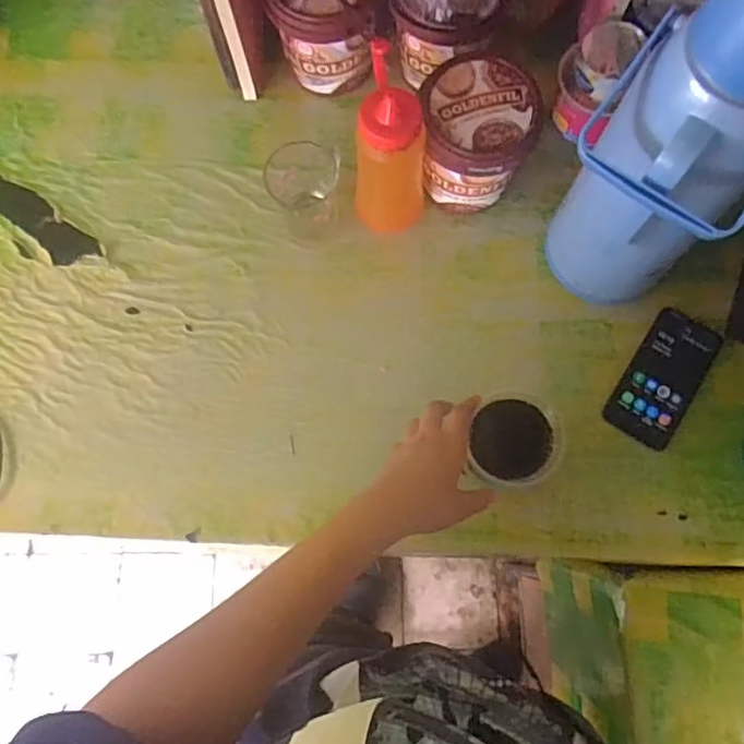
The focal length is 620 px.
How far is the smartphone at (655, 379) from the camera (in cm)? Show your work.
Edge pixels: (699, 321), (630, 437)
True span across the line of sight: about 14.7 cm
Apparent span = sqrt((699 - 630)^2 + (437 - 321)^2) = 135 px
Distance from the camera = focal length * true span / apparent span = 620 * 14.7 / 135 = 67.5 cm
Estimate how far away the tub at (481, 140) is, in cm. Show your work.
Edge pixels: (479, 52), (479, 210)
True span across the line of sight: about 17.5 cm
Apparent span = 210 - 52 = 158 px
Distance from the camera = focal length * true span / apparent span = 620 * 17.5 / 158 = 68.7 cm
